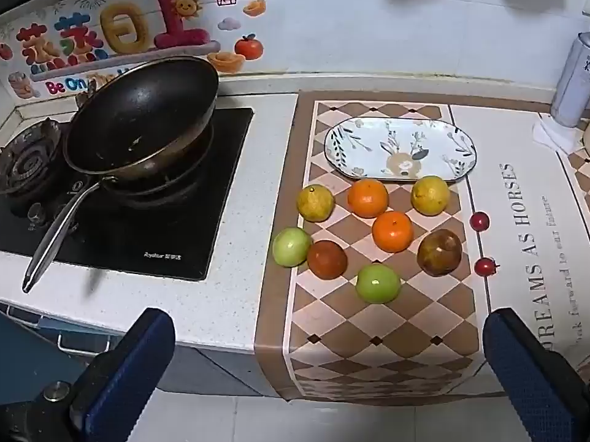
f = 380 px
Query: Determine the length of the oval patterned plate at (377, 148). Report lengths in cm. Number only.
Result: 27.7
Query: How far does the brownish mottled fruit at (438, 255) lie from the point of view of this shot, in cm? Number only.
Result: 49.5
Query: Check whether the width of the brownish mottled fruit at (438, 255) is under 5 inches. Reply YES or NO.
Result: YES
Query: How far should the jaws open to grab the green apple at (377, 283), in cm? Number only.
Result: 5.9
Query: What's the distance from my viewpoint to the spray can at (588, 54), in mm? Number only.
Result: 574
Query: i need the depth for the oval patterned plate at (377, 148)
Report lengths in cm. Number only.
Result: 68.3
